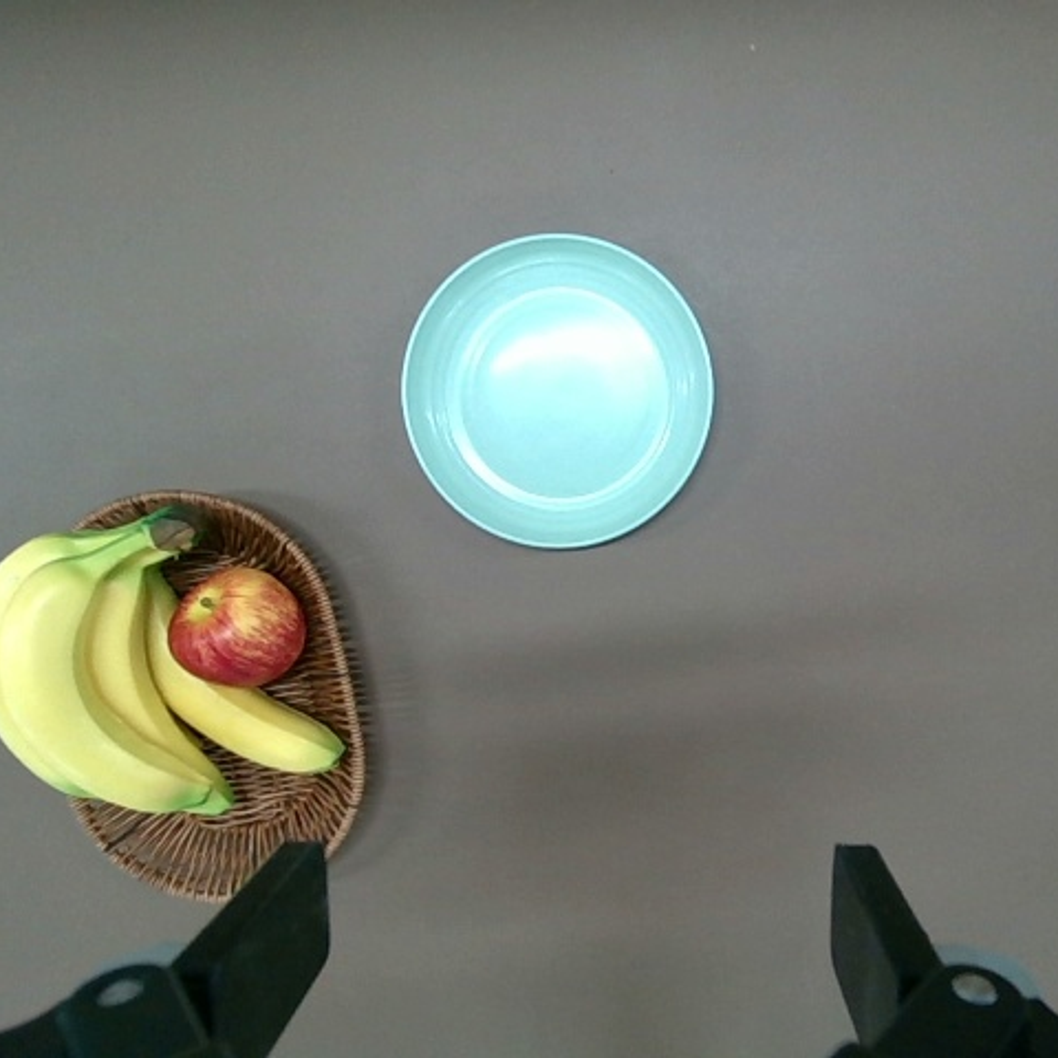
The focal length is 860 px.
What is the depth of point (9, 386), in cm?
57.3
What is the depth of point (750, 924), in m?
0.61
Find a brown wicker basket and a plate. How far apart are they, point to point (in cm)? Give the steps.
Brown wicker basket: at (197, 858), depth ≈ 59.2 cm
Plate: at (558, 375), depth ≈ 56.0 cm
Offset across the image ≈ 41.8 cm
Depth offset = 59.2 - 56.0 = 3.2 cm
Distance = √(offset across the image² + depth offset²) = √(41.8² + 3.2²) = 41.9 cm
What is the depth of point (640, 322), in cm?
55.6
